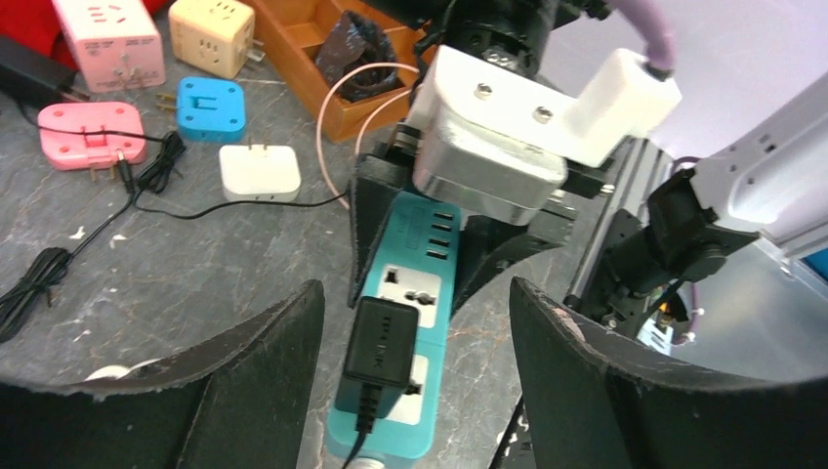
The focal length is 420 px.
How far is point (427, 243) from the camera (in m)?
0.254
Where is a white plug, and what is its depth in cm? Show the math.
Location: (260, 166)
Endpoints: (221, 173), (299, 173)
Apparent span = 299 - 221 = 78 px
Real span ~ 6.4 cm
Depth = focal length * real span / apparent span = 420 * 6.4 / 78 = 34.5 cm
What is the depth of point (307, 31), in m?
0.499
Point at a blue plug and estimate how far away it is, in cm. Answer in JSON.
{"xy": [211, 119], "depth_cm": 37.5}
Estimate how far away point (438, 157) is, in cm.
12.2
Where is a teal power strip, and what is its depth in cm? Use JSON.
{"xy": [412, 271], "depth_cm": 24.0}
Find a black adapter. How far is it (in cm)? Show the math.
Location: (384, 332)
Endpoints: (348, 351), (411, 366)
Apparent span = sqrt((411 - 348)**2 + (366 - 351)**2) = 65 px
Real span ~ 2.4 cm
Depth = focal length * real span / apparent span = 420 * 2.4 / 65 = 15.5 cm
